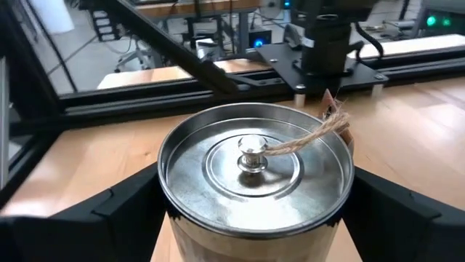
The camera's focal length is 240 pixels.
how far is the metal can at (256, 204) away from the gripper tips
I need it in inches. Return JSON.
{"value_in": 1.1}
